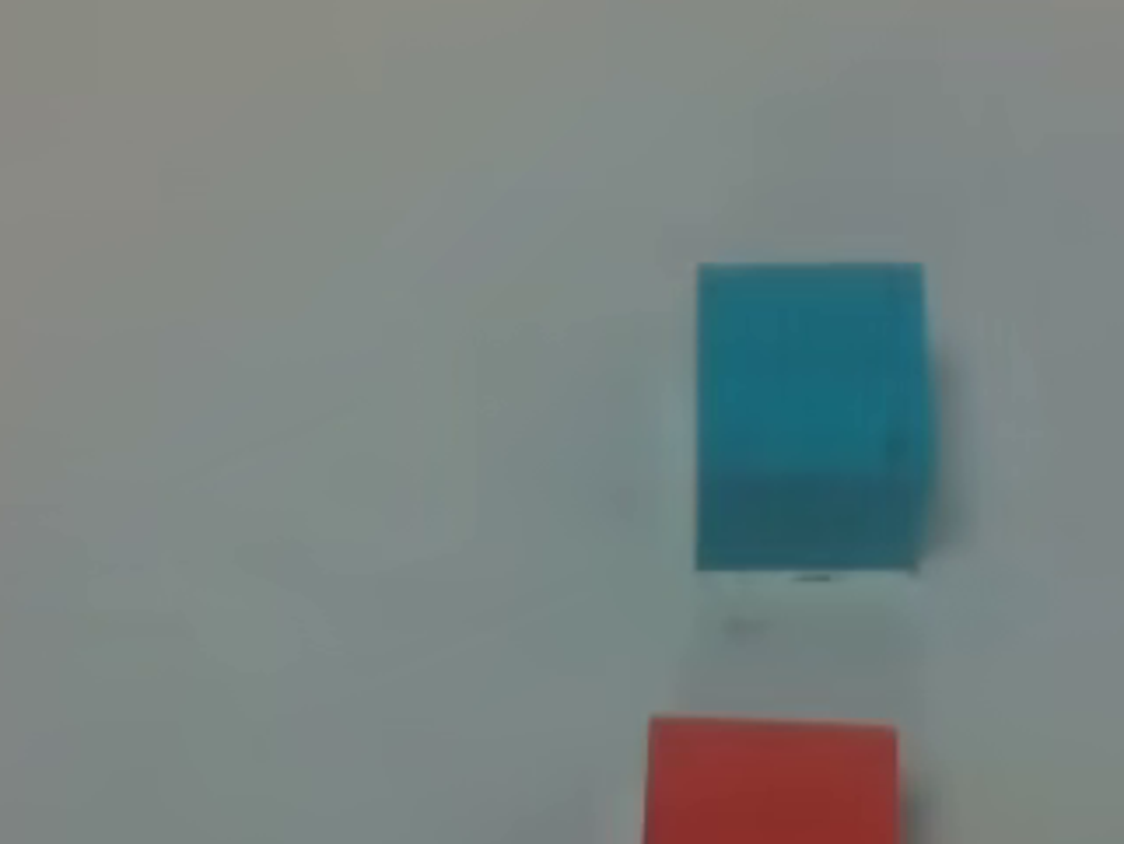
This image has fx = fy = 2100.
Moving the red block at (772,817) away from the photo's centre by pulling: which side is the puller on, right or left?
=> right
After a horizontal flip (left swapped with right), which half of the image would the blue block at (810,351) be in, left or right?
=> left
